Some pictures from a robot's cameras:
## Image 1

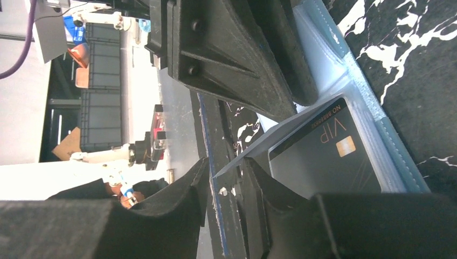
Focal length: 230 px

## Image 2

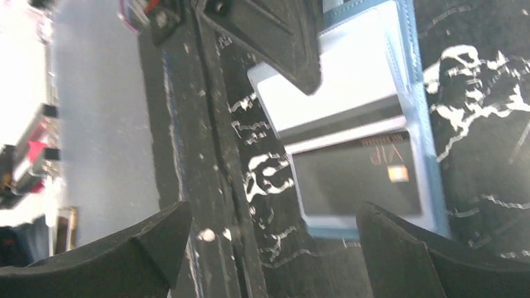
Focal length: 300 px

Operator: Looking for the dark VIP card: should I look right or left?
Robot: right
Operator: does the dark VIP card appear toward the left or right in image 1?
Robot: right
